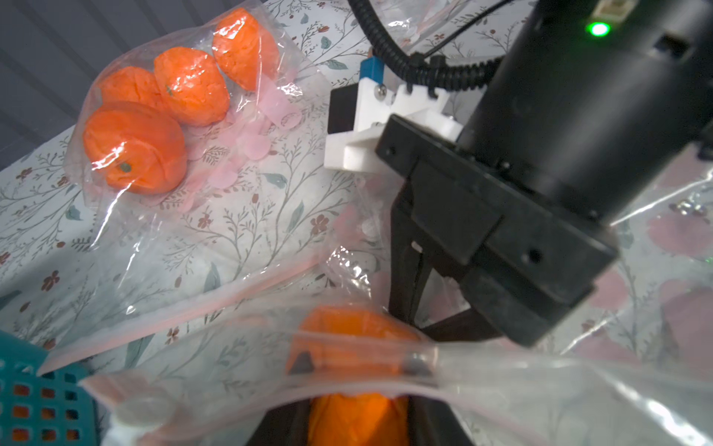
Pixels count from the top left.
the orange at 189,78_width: 5.7cm.
